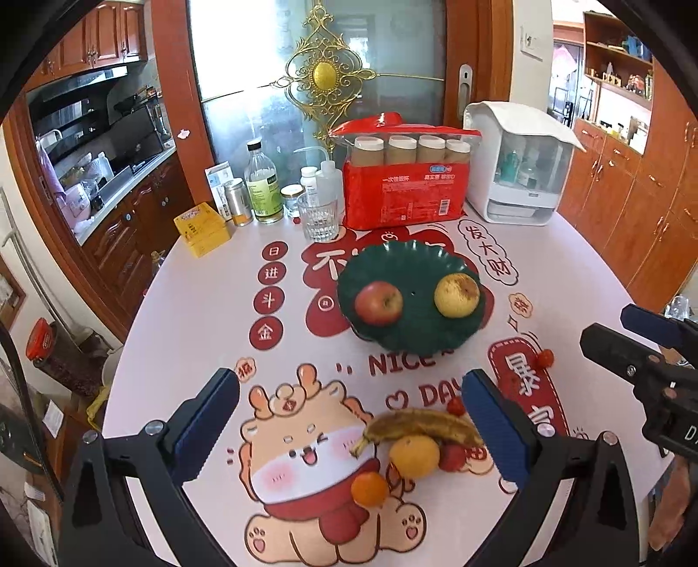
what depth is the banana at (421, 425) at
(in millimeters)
266 mm

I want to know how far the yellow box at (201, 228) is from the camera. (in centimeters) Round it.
54 cm

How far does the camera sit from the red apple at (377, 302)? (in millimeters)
356 mm

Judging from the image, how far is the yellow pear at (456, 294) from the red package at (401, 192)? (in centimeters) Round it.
25 cm

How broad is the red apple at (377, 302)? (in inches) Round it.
3 in

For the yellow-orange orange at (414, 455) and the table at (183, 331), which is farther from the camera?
the table

